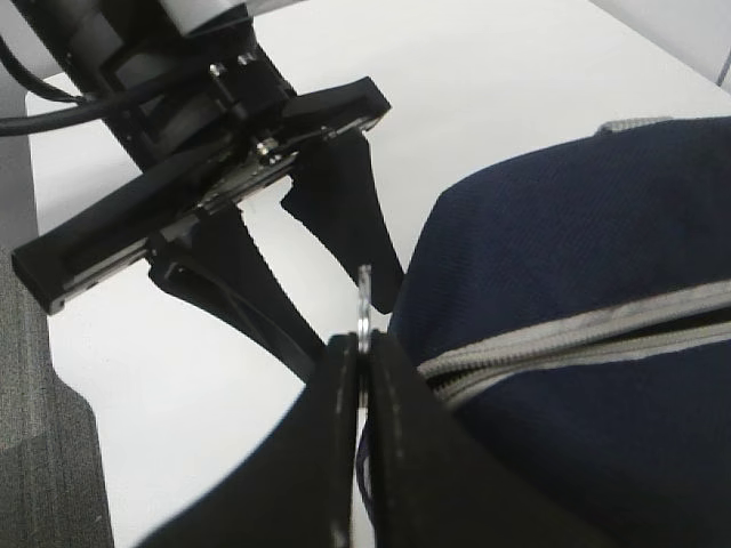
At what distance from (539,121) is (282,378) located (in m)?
0.343

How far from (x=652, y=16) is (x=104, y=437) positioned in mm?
642

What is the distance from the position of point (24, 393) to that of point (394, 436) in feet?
4.922

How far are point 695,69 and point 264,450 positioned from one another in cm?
63.2

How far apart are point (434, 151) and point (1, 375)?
129.8 cm

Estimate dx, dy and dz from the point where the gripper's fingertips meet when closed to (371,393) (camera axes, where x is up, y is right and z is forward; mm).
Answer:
(1, 2, -25)

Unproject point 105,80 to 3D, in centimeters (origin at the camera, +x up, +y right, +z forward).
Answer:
(6.2, -9.4, 20.1)

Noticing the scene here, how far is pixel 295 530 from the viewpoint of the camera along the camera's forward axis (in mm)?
57

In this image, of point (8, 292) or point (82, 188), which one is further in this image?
point (8, 292)

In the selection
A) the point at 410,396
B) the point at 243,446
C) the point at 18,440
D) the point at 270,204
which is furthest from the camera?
the point at 18,440

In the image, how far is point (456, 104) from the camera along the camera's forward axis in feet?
1.881

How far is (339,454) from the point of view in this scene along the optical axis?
0.244ft

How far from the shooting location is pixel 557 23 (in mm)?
639

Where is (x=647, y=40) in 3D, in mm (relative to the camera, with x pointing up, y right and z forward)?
(226, 295, 599)

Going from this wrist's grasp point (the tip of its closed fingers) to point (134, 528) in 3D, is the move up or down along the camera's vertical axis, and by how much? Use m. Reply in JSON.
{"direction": "down", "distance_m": 0.145}

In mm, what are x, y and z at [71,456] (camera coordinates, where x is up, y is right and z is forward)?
(-434, -635, 1208)

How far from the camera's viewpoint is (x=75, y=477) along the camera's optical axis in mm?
1177

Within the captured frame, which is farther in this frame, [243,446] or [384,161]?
[384,161]

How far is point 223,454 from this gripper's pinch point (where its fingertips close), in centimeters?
29.1

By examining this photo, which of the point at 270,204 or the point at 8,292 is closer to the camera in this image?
the point at 270,204

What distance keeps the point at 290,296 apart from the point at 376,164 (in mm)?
161

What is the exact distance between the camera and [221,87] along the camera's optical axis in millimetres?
189

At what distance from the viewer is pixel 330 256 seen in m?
0.469

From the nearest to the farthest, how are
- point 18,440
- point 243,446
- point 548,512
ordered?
point 548,512, point 243,446, point 18,440

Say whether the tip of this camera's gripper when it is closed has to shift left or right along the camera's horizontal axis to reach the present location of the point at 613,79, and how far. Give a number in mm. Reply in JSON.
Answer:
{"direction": "right", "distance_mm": 248}

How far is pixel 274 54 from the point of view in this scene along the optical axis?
2.194 feet

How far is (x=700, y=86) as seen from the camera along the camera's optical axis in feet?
1.791
